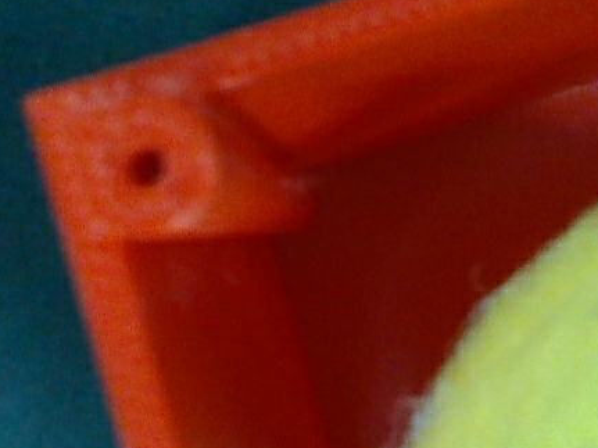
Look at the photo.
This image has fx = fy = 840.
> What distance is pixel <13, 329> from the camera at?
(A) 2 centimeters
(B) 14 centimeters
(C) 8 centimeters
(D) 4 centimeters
(B) 14 centimeters
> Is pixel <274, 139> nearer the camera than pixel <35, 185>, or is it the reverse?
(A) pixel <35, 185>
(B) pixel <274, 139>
(B) pixel <274, 139>
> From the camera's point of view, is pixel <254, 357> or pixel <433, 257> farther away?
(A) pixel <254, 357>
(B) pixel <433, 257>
(B) pixel <433, 257>
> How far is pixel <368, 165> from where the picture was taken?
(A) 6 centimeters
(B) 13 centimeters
(B) 13 centimeters
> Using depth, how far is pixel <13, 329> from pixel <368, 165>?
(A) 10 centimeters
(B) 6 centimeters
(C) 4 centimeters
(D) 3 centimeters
(B) 6 centimeters
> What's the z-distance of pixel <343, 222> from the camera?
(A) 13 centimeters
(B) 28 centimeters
(A) 13 centimeters
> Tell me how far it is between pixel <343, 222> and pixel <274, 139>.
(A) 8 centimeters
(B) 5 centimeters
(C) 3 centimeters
(B) 5 centimeters
